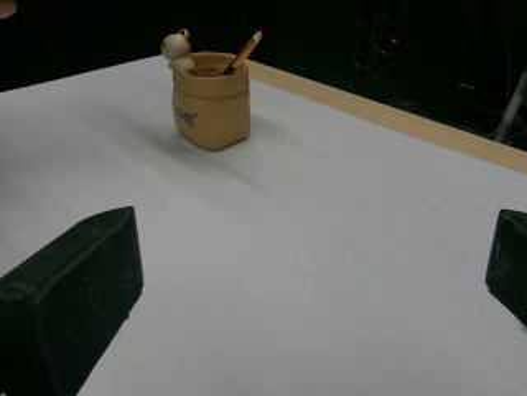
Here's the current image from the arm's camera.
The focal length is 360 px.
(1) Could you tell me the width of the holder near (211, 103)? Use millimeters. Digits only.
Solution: 75
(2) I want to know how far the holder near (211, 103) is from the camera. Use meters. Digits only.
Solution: 0.332
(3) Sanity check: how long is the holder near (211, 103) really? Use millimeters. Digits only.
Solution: 106
